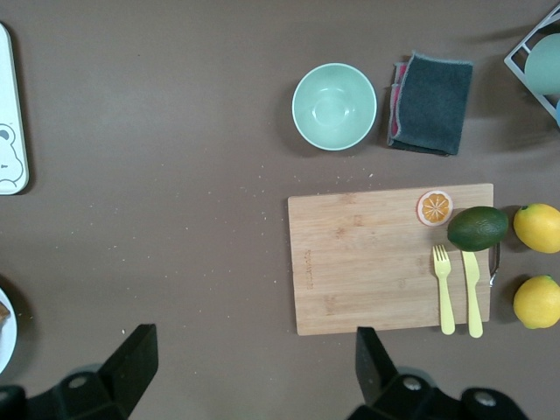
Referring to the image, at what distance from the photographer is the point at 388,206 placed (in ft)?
1.77

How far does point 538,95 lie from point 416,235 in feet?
0.94

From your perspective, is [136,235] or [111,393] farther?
[136,235]

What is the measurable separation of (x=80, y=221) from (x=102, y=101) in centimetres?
20.2

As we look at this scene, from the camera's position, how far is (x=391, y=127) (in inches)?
20.19

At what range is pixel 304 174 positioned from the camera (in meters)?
0.55

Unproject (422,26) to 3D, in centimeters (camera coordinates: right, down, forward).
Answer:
(21.3, -28.2, 51.1)

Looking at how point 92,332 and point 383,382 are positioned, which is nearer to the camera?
point 383,382

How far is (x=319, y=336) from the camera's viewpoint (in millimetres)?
591

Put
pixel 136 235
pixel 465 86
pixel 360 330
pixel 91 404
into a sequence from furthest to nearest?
pixel 136 235
pixel 465 86
pixel 360 330
pixel 91 404

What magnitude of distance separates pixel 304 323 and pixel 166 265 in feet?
0.83

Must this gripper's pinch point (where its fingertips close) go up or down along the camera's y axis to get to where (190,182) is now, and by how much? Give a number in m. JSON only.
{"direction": "up", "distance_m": 0.107}

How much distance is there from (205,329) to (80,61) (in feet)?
1.57

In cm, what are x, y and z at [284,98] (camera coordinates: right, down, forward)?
(0.4, -17.7, 52.9)

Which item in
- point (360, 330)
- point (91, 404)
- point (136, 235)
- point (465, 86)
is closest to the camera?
point (91, 404)

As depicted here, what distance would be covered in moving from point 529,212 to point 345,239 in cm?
28.5

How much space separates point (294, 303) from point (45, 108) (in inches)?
20.20

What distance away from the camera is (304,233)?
0.55 m

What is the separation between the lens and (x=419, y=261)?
0.55m

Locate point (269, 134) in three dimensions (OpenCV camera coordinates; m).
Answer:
(-0.019, -0.122, 0.538)

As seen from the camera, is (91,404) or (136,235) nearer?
(91,404)

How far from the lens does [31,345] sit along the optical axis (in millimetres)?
599

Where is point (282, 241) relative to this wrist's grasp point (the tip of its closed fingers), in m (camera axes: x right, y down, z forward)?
(0.011, -0.009, 0.401)

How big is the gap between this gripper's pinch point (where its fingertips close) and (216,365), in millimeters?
500

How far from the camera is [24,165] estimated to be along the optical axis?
1.771 feet

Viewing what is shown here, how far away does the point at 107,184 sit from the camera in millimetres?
552

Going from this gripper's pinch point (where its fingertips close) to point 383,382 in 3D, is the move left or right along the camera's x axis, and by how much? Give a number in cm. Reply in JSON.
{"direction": "right", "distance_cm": 4.5}
